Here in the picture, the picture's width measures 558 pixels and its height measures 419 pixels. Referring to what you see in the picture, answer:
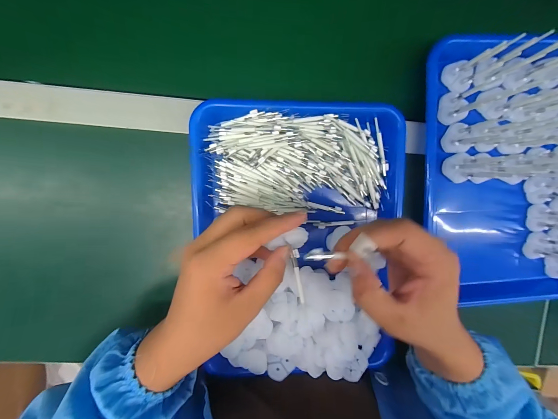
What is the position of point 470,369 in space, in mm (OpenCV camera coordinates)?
(174, 145, 230)

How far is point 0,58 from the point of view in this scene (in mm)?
453

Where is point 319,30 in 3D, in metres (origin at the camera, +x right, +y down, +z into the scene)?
(0.117, -0.519, 0.731)

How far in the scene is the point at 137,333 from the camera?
0.26 metres

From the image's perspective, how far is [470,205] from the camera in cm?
34.9

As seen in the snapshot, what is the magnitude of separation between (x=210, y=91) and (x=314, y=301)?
0.71 m

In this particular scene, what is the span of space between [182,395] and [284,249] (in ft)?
0.54

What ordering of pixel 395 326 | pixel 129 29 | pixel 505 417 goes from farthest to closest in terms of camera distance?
pixel 129 29
pixel 505 417
pixel 395 326

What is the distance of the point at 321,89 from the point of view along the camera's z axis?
822 millimetres

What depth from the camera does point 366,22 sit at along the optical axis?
67.9 cm

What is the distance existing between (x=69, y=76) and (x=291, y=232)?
0.66m

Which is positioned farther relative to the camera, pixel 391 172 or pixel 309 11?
pixel 309 11

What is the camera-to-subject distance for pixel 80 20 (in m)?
0.53

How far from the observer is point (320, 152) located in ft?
0.96

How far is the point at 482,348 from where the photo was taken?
24.5cm

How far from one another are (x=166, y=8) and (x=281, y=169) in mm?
633

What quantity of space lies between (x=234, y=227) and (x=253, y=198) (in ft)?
0.28

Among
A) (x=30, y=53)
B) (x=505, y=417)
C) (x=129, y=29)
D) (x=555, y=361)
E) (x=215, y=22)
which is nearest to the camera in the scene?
(x=505, y=417)

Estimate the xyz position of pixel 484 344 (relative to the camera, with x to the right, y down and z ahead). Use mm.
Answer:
(207, 135, 254)

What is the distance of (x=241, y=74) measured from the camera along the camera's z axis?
784 millimetres

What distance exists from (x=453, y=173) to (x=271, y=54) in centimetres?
66.1

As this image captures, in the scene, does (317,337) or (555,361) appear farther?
(555,361)

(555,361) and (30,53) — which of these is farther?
(30,53)
